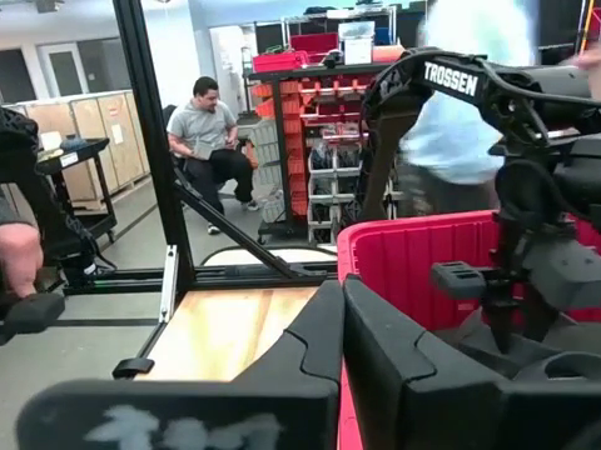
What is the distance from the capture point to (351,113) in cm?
227.8

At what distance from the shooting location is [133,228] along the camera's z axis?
3416mm

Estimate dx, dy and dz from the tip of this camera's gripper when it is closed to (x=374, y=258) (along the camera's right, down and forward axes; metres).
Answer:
(0.095, 0.028, 0.461)

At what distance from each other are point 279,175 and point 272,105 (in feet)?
1.554

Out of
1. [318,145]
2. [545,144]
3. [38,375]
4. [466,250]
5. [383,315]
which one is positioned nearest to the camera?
[383,315]

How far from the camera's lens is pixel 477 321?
0.462 m

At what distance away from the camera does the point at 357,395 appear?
0.278 ft

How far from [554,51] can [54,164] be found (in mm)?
4216

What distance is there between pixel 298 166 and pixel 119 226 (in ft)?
5.663

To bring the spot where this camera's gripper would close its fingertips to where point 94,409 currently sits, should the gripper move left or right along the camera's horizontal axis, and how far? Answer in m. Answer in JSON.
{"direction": "left", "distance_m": 0.028}

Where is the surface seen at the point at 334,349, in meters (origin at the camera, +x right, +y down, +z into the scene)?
(0.006, 0.021, 0.067)

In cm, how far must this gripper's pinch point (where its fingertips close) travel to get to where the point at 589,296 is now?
31.6

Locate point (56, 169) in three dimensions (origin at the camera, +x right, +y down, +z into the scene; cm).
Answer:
(-157.3, -36.0, 257.9)

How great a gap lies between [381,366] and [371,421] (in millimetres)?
15

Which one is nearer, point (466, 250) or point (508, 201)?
point (508, 201)

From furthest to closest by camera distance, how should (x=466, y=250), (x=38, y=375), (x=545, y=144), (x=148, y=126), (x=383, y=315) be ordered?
(x=38, y=375)
(x=148, y=126)
(x=466, y=250)
(x=545, y=144)
(x=383, y=315)

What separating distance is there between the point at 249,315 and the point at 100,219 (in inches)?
115.49

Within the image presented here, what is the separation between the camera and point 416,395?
54 mm

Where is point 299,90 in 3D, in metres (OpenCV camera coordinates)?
(-0.004, -0.798, 2.390)

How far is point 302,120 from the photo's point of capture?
2450 millimetres

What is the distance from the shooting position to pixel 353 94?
222.6 centimetres

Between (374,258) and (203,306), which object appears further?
(203,306)

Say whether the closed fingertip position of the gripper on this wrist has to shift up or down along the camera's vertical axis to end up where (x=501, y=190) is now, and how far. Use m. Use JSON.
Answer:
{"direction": "up", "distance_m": 0.052}

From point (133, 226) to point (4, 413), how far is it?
1.900 m

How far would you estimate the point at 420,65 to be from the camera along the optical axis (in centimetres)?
47.8

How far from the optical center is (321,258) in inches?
35.56
